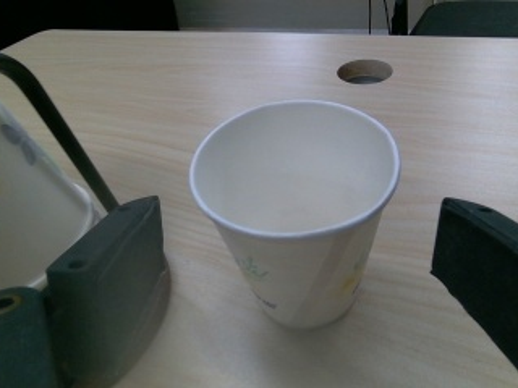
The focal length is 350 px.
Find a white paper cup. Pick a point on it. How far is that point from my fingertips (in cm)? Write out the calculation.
Where the fingertips would meet: at (294, 214), depth ≈ 11.2 cm
White paper cup: at (297, 164), depth ≈ 15.7 cm
Forward = object depth − fingertip depth = 15.7 − 11.2 = 4.5 cm
Right of the fingertips ≈ 0.5 cm
Down from the fingertips ≈ -2.0 cm
Straight-line distance = √(forward² + right² + down²) = √(4.5² + 0.5² + (-2.0)²) = 4.9 cm
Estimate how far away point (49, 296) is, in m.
0.063
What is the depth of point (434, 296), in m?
0.162
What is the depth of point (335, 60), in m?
0.346
